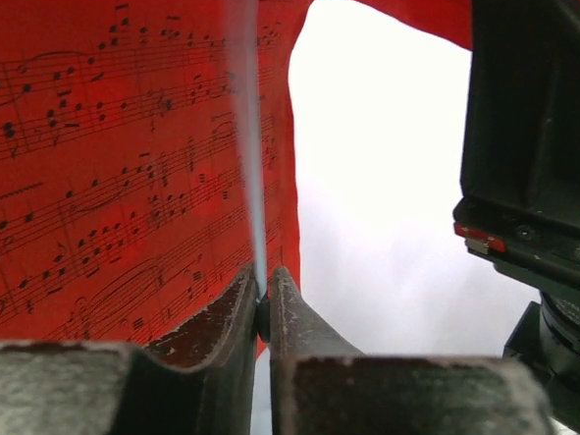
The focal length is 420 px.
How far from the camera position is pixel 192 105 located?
148 millimetres

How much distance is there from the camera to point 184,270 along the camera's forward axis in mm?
160

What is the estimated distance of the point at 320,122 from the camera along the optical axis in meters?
0.61

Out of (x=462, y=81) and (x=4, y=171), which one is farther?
(x=462, y=81)

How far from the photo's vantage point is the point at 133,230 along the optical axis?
134mm

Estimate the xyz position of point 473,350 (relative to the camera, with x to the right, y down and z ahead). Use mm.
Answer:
(300, 217, 690)

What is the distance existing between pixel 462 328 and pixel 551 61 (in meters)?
0.63

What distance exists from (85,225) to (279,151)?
109mm

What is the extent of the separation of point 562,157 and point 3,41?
159 mm

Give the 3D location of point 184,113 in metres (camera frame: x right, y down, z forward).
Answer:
(-0.036, -0.035, 0.144)

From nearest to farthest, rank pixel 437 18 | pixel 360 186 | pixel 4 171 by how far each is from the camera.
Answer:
pixel 4 171, pixel 437 18, pixel 360 186

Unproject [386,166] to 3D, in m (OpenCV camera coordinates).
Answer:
(0.137, -0.073, 0.610)

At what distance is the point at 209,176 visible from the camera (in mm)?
163

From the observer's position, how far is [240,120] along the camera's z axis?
17.6cm

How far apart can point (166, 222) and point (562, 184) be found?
13.5cm

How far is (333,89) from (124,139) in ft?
1.64

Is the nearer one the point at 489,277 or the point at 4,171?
the point at 4,171

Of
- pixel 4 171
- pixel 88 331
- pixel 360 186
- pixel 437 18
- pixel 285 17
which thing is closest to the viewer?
pixel 4 171

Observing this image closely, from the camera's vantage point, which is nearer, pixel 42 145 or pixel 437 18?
pixel 42 145

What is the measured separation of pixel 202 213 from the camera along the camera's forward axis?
0.537 feet

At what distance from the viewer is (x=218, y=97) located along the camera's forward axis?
160 mm

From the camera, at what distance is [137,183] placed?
132 millimetres

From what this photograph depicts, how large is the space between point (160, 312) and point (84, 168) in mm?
63
